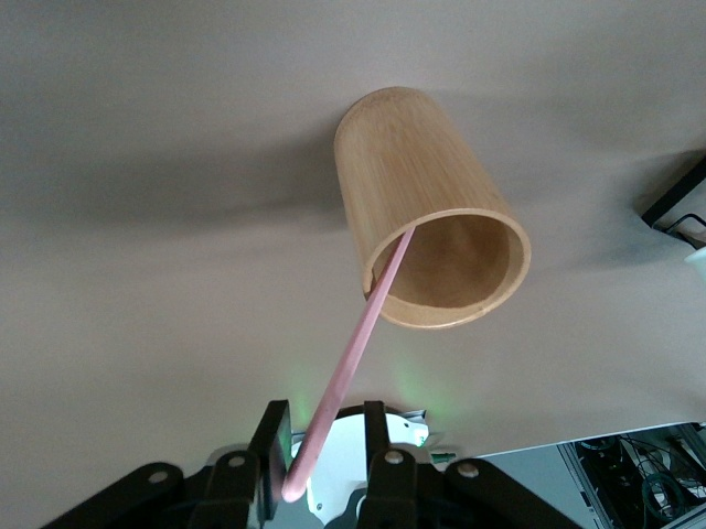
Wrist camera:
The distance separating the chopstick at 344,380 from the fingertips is 1.8 centimetres.
